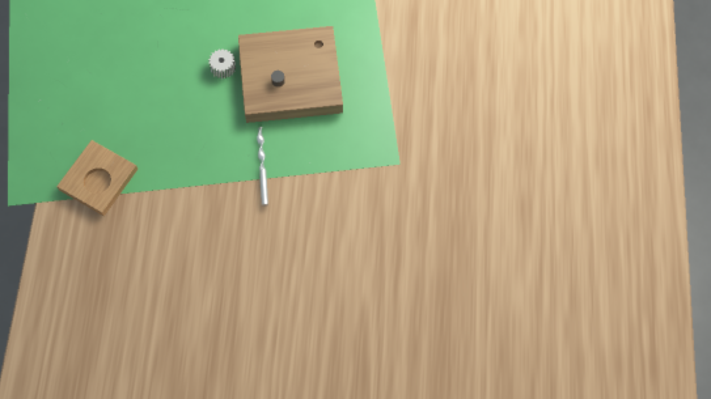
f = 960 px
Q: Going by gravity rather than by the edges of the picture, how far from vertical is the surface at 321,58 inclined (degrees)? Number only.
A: 90
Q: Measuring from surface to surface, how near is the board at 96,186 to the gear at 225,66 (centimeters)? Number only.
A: 13.5
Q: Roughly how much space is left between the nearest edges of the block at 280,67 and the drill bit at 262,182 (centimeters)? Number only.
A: 1.0
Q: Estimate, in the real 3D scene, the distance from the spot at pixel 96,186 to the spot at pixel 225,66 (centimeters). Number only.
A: 19.1
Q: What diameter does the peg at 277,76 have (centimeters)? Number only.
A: 1.4
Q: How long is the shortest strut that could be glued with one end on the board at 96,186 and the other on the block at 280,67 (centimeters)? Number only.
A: 12.6
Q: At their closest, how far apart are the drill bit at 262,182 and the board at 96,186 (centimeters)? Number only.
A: 12.8
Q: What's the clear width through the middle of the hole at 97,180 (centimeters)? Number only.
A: 2.9
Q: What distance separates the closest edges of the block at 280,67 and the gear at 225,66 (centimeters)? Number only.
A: 0.7
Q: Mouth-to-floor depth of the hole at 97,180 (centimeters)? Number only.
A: 0.7
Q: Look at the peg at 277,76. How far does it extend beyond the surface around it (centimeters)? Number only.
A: 1.2
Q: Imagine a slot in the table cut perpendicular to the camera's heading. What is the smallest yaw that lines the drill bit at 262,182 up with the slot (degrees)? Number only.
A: 85
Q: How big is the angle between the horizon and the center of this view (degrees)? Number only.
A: 69
